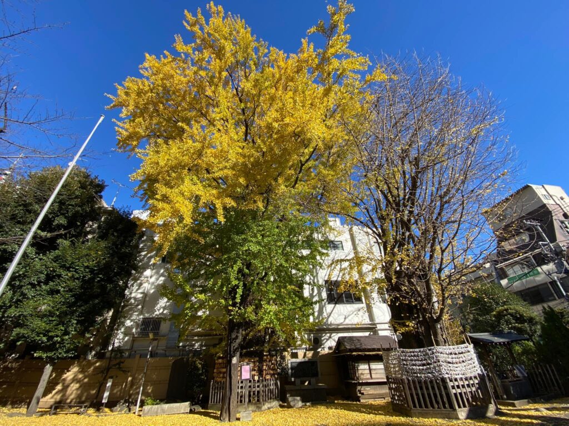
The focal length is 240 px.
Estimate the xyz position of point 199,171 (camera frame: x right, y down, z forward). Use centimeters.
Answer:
(-297, -145, 848)

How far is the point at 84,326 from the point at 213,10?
1427cm

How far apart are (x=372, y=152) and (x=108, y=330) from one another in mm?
16063

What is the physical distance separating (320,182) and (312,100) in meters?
3.11

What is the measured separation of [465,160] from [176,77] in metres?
10.4

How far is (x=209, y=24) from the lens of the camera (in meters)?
9.39

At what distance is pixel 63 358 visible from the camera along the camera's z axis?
34.7 ft

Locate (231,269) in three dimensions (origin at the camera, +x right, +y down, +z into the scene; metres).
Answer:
(-1.69, 1.82, 7.80)

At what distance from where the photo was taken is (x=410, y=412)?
5.91 m

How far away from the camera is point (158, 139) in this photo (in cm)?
934

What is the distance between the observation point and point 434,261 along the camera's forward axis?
6.43 m

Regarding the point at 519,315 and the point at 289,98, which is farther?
the point at 519,315

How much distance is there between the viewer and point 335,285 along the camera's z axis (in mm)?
14961

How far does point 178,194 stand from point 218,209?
4.27 feet

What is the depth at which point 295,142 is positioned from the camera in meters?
8.39

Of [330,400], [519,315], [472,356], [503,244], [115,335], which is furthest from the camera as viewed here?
[519,315]

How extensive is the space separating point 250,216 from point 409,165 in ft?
18.3

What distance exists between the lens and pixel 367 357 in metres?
11.3

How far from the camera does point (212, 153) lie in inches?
298

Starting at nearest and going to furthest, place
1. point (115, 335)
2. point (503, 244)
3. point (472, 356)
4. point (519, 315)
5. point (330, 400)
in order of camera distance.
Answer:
point (472, 356)
point (503, 244)
point (330, 400)
point (115, 335)
point (519, 315)

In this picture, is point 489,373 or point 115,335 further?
point 115,335

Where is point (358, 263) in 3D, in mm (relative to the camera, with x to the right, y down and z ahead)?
(2473, 1707, 8117)

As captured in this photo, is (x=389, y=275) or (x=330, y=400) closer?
(x=389, y=275)
